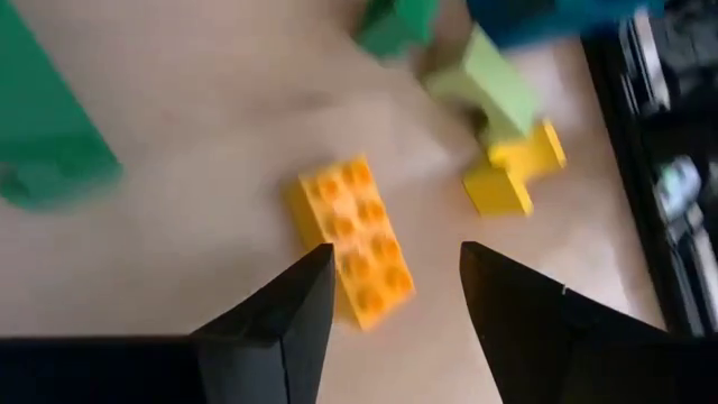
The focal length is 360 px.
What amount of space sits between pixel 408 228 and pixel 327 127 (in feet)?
0.21

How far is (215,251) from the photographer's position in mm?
133

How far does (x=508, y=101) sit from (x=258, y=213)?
0.466ft

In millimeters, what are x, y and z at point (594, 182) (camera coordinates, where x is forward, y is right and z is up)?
(306, 200, 16)

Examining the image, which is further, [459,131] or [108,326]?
[459,131]

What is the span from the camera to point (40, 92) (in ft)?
0.28

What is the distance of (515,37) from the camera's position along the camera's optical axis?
21.9 cm

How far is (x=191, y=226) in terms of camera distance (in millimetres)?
129

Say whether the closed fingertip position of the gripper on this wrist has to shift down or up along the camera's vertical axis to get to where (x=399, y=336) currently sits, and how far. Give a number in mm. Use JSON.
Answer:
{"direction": "down", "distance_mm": 46}

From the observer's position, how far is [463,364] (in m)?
0.20

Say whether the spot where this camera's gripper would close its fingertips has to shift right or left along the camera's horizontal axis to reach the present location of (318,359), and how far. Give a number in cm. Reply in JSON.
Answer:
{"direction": "left", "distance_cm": 2.0}

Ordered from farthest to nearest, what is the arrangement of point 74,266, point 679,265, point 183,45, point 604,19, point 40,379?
1. point 679,265
2. point 604,19
3. point 183,45
4. point 74,266
5. point 40,379

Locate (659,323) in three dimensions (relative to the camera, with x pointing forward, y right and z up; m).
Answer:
(0.349, 0.291, -0.118)

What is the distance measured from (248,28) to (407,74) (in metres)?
0.09

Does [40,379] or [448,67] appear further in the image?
[448,67]

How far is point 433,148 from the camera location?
0.20 meters

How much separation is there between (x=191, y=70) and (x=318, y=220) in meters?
0.07

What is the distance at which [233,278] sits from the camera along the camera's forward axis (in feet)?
0.44

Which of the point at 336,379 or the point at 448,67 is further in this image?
the point at 448,67

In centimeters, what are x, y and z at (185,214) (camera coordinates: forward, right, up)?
(12.9, -6.1, -0.5)

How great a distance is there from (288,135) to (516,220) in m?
0.16

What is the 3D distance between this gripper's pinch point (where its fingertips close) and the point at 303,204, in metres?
0.05

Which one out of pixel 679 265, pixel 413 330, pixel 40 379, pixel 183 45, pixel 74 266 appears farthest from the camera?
pixel 679 265

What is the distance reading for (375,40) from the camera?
6.76 inches

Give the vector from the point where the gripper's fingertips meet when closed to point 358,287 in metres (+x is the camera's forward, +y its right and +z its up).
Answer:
(0.031, -0.011, -0.015)

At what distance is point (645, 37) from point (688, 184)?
0.470ft

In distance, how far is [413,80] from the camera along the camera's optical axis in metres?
0.20
